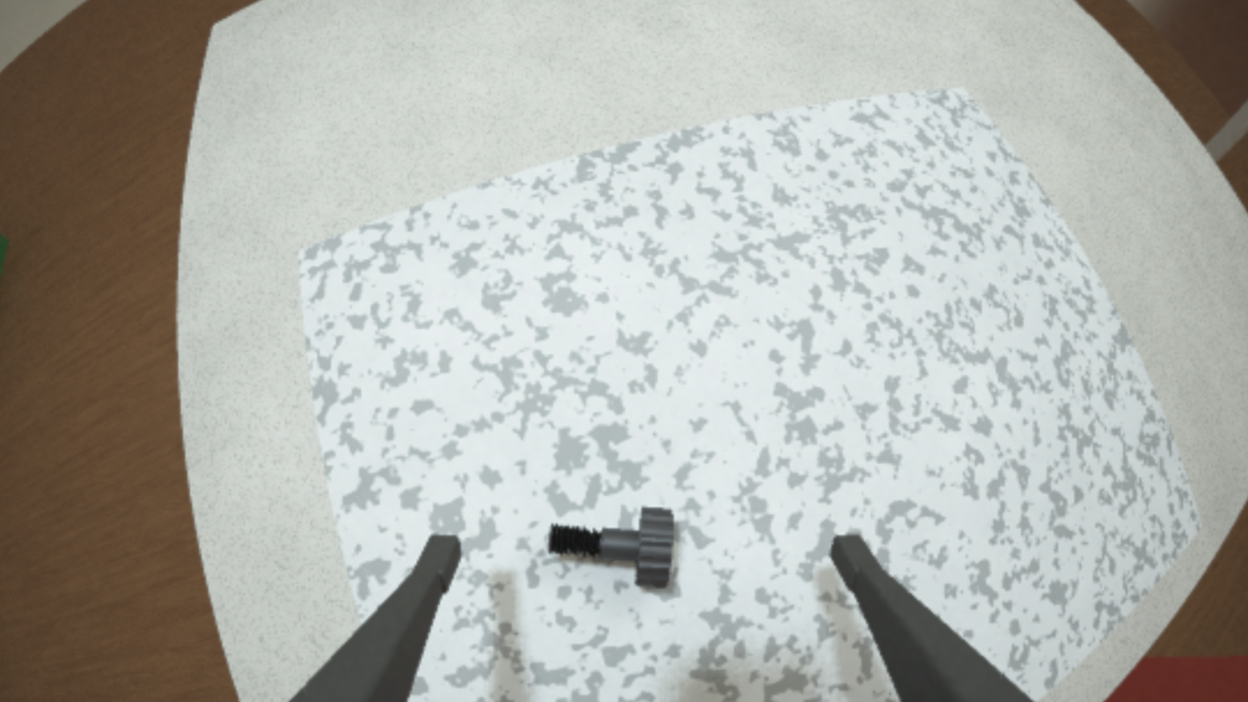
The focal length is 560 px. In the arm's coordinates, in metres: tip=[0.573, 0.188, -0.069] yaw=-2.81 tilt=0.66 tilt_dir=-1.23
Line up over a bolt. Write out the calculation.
Bolt: at (626, 545)
Going straight down, the gripper lands at: (645, 555)
Error right in the picture ≈ -0.004 m
Error up in the picture ≈ 0.003 m
Picture right, in the arm's axes = (cos(yaw), sin(yaw)) = (cos(-2.81), sin(-2.81)) = (-0.946, -0.326)
Picture up, in the arm's axes = (-sin(yaw), cos(yaw)) = (0.326, -0.946)
Move = error right * picture right + error up * picture up = -0.004 * (-0.946, -0.326) + 0.003 * (0.326, -0.946) = (0.005, -0.002) m
Target = tip + move = (0.573, 0.188) + (0.005, -0.002) = (0.578, 0.186) m
Distance to move = sqrt(0.005^2 + (-0.002)^2) = 0.005 m
Already lined up (within 0.02 m)? 0.005 < 0.02, so yes
